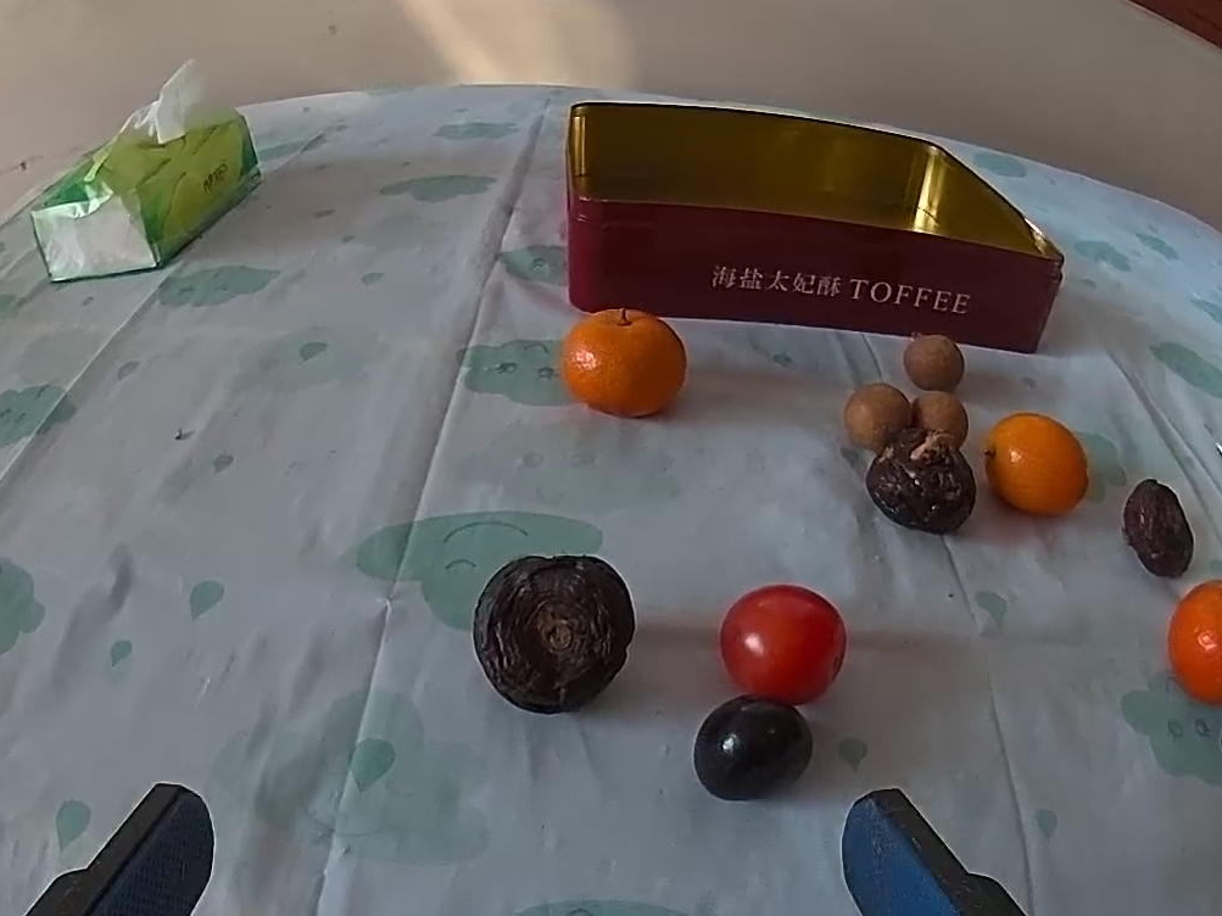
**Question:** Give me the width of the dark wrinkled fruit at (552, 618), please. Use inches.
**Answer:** 1.4

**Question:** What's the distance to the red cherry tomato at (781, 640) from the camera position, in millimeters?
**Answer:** 164

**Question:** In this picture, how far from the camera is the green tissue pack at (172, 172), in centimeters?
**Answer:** 35.5

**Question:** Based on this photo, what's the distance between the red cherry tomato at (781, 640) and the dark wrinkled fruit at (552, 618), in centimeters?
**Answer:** 5.3

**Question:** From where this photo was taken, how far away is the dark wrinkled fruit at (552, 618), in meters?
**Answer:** 0.172

